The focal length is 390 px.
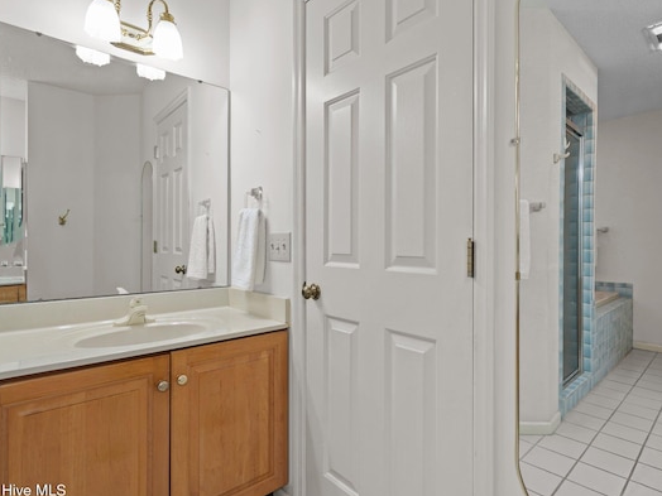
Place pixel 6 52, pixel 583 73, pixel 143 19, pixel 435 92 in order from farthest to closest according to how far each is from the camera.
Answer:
pixel 143 19 → pixel 6 52 → pixel 435 92 → pixel 583 73

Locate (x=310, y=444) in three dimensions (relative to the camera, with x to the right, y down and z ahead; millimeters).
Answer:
(-79, 784, 1558)

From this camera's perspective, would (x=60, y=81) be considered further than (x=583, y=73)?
Yes

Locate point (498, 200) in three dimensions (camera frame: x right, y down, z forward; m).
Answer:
(0.42, -0.12, 0.94)

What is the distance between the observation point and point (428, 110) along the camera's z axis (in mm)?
1088

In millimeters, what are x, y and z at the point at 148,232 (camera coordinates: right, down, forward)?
(-862, -73, 1905)

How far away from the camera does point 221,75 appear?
2.10 metres

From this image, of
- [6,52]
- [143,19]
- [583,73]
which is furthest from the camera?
[143,19]

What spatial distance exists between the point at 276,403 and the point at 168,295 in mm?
745

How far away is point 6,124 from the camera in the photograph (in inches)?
61.0

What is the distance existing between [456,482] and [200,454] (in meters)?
0.90

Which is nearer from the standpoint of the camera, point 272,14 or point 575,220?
point 575,220

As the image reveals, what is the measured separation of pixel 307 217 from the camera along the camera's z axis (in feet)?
5.15

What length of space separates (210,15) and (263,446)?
209 cm

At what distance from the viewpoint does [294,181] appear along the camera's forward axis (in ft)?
5.23

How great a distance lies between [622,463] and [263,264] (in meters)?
1.41

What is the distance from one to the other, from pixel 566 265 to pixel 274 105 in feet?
4.46

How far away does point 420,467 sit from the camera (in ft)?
3.67

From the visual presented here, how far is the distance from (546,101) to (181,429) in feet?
4.88

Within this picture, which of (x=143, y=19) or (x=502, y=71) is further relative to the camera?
(x=143, y=19)

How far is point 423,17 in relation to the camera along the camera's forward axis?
43.0 inches

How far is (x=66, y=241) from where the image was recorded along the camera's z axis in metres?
1.71

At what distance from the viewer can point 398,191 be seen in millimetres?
1179
